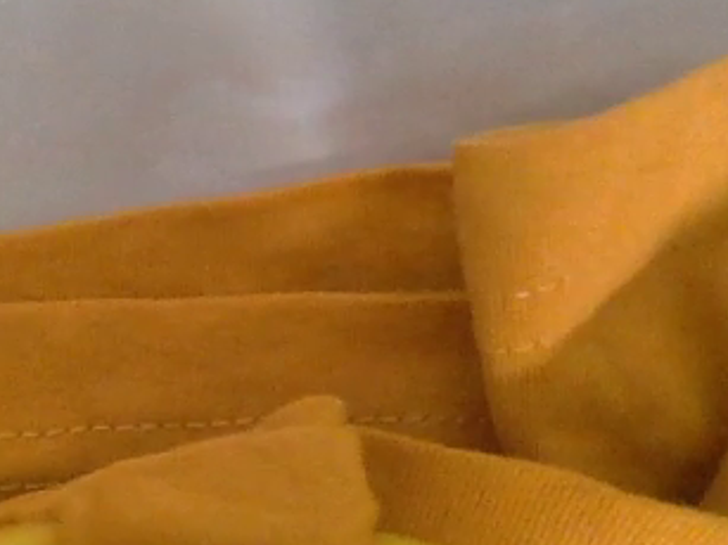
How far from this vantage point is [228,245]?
103mm

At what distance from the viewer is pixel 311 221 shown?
10.5 centimetres

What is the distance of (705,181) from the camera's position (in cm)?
10.0

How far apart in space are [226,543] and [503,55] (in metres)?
0.062

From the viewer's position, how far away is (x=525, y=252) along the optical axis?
0.097 metres

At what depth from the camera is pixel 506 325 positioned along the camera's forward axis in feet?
0.323

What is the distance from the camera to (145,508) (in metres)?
0.083

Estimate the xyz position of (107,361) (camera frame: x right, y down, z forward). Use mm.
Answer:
(-27, 10, 97)

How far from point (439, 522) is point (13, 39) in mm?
66

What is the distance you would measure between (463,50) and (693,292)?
35 millimetres

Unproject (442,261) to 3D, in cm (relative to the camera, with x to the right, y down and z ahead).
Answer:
(0.9, -0.1, 11.1)

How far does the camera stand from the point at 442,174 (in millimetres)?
108

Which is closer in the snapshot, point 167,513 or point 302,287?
point 167,513

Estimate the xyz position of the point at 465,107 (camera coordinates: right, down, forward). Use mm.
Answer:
(11, -19, 109)

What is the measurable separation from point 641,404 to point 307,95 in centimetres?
4.9

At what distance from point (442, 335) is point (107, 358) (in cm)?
3.7

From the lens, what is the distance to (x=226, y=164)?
0.102 m

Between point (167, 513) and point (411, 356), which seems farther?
point (411, 356)

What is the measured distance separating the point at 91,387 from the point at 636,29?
7.4 centimetres

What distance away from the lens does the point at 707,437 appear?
0.361 ft
